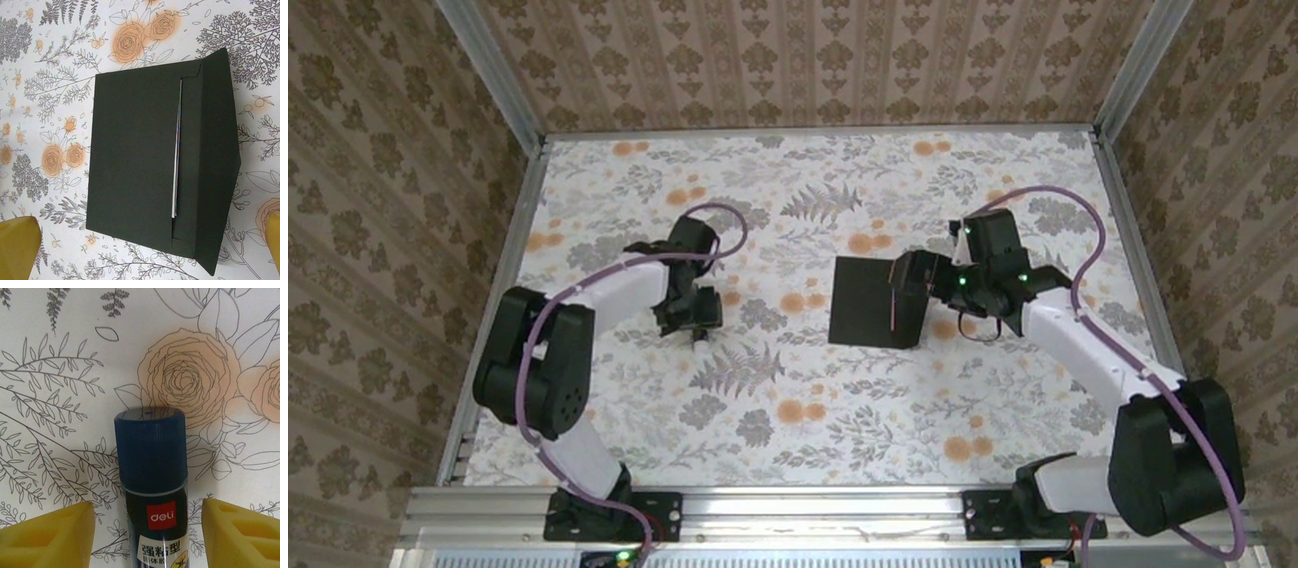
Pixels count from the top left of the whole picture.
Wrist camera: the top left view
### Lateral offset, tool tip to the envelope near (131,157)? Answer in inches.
Left 0.8 inches.

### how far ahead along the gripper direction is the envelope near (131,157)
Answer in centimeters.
13.2 centimeters.

